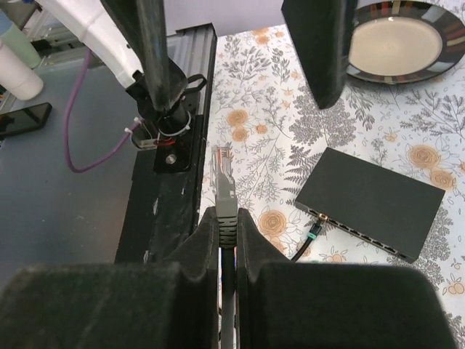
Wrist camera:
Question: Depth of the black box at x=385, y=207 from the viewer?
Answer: 36.0 cm

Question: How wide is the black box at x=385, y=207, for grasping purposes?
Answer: 9.9 cm

